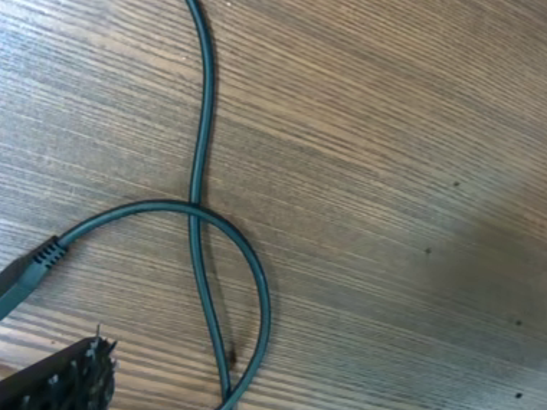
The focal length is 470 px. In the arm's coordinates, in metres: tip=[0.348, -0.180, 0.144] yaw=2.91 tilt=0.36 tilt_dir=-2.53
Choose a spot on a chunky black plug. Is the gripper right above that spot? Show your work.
Chunky black plug: at (15, 282)
Where the gripper would land: (265, 211)
Error right in the picture ≈ -0.112 m
Error up in the picture ≈ -0.024 m
Picture right, in the arm's axes = (cos(yaw), sin(yaw)) = (cos(2.91), sin(2.91)) = (-0.973, 0.230)
Picture up, in the arm's axes = (-sin(yaw), cos(yaw)) = (-0.230, -0.973)
Move = error right × picture right + error up × picture up = -0.112 × (-0.973, 0.230) + (-0.024) × (-0.230, -0.973) = (0.114, -0.002) m
Goal = tip + move = (0.348, -0.180) + (0.114, -0.002) = (0.462, -0.182) m
Distance to move = √(0.114² + (-0.002)²) = 0.114 m
Lined up (within 0.02 m)? 0.114 ≥ 0.02, so no
